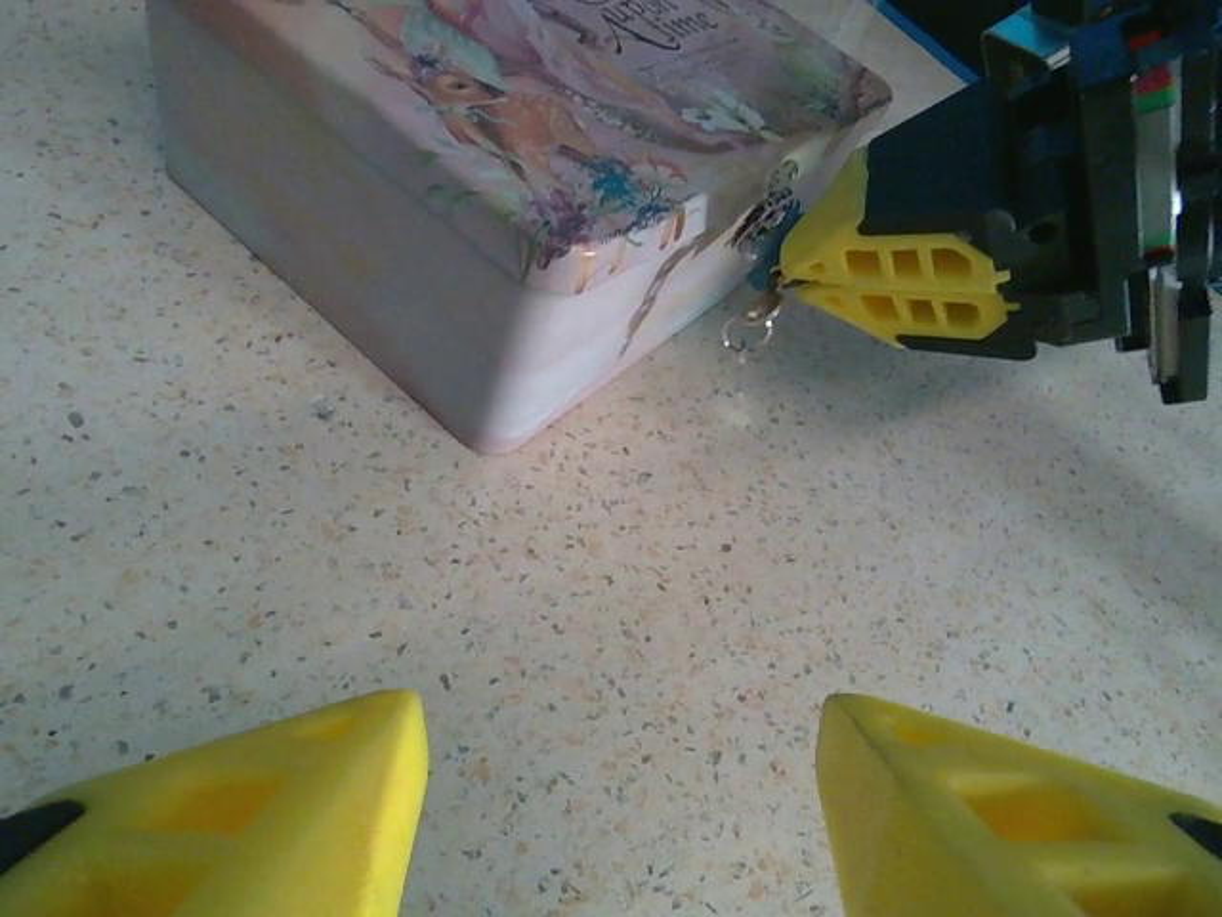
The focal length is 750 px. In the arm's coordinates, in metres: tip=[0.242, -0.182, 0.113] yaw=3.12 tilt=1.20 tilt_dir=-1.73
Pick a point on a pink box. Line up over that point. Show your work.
Pink box: at (503, 190)
Where the gripper would land: (465, 885)
Gap right in the picture ~ -0.027 m (as if seen from straight overhead; perspective puts the point's pixel right of the landing spot)
Gap up in the picture ~ 0.134 m
Picture right, in the arm's axes = (cos(yaw), sin(yaw)) = (cos(3.12), sin(3.12)) = (-1.000, 0.022)
Picture up, in the arm's axes = (-sin(yaw), cos(yaw)) = (-0.022, -1.000)
Move = gap right * picture right + gap up * picture up = -0.027 * (-1.000, 0.022) + 0.134 * (-0.022, -1.000) = (0.024, -0.135) m
Target = tip + move = (0.242, -0.182) + (0.024, -0.135) = (0.266, -0.317) m
Distance to move = sqrt(0.024**2 + (-0.135)**2) = 0.137 m
Lined up to begin with (within 0.02 m)? 0.137 >= 0.02, so no
